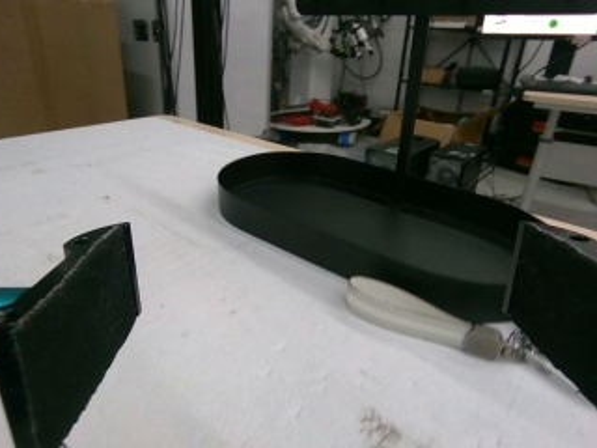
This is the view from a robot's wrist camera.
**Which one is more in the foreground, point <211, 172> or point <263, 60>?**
Point <211, 172>.

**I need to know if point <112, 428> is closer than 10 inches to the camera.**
Yes.

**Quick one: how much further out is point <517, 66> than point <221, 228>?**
~81.1 inches.

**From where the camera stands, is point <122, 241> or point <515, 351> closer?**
Point <122, 241>.

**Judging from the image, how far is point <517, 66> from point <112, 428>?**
~109.9 inches.

